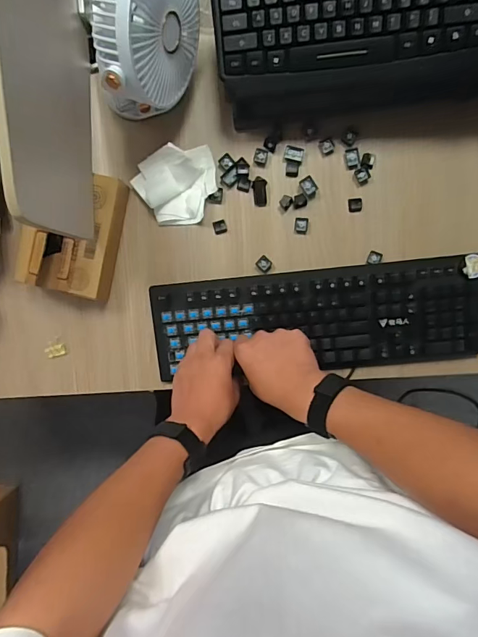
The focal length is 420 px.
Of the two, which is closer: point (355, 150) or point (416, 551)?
point (416, 551)

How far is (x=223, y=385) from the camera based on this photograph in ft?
1.65

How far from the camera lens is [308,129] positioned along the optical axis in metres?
0.58

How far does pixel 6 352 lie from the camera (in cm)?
62.1

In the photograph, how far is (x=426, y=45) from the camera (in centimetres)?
45.4

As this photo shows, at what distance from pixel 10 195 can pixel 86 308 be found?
0.28 metres

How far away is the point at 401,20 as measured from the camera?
446 millimetres

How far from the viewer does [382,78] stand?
1.614 feet

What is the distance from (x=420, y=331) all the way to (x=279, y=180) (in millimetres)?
289

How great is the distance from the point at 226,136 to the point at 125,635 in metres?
0.57

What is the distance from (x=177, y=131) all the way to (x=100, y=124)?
0.359ft

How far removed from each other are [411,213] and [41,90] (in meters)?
0.51

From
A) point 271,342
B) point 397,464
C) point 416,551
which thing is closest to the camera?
point 416,551

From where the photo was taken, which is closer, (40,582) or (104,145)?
(40,582)

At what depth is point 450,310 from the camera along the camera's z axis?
0.57 meters

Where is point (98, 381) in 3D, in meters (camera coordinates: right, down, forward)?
(-0.209, 0.094, 0.620)

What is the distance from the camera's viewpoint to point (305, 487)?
36.8 cm

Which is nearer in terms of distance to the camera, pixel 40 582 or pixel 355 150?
pixel 40 582

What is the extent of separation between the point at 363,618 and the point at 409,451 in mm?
170

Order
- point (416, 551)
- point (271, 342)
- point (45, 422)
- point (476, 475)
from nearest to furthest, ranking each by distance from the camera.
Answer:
point (416, 551) → point (476, 475) → point (271, 342) → point (45, 422)

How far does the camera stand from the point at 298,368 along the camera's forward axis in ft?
1.55

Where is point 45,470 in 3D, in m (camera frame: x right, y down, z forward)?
(-0.631, 0.497, 1.359)

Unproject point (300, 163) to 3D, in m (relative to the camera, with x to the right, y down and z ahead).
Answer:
(0.087, -0.217, 0.586)
